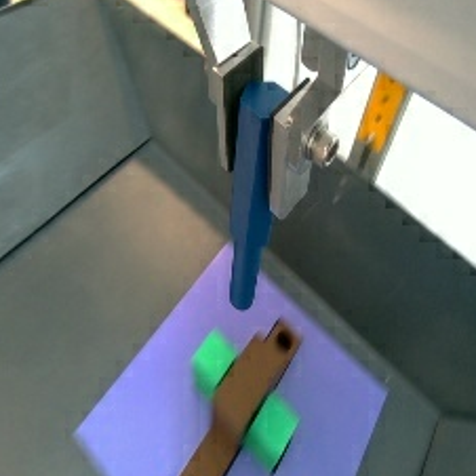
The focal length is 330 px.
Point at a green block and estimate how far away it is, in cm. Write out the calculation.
Pixel: (274, 426)
Edge pixels: (256, 458), (286, 405)
Span in the image = sqrt((286 - 256)**2 + (458 - 405)**2) = 61 px
Physical span ~ 5.5 cm
Depth = focal length * physical span / span in the image = 330 * 5.5 / 61 = 29.8 cm
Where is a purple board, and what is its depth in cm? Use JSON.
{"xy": [144, 430], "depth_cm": 32.1}
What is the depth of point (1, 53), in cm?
44.9
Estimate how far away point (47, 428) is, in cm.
36.1
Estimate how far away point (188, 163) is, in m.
0.539
